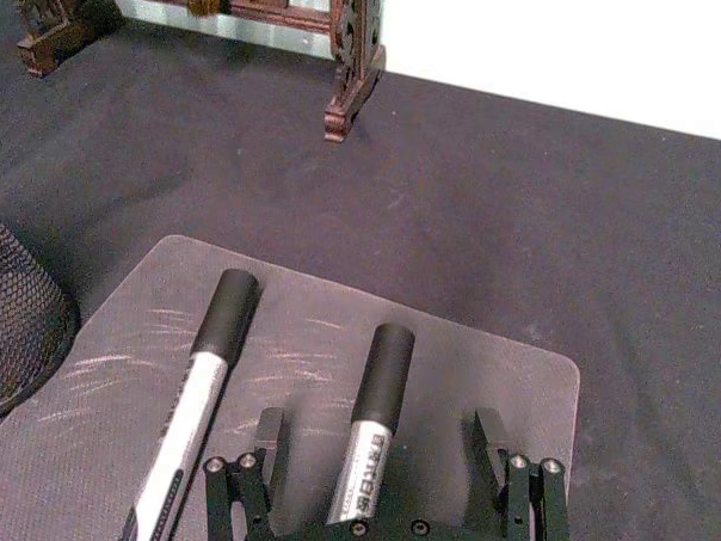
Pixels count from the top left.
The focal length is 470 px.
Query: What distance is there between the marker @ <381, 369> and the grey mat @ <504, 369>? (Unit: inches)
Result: 2.4
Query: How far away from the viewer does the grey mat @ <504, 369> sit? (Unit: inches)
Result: 8.5
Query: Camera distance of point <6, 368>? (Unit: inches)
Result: 7.5
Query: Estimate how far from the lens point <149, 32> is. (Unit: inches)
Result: 16.1
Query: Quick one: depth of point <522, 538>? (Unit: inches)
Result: 4.5
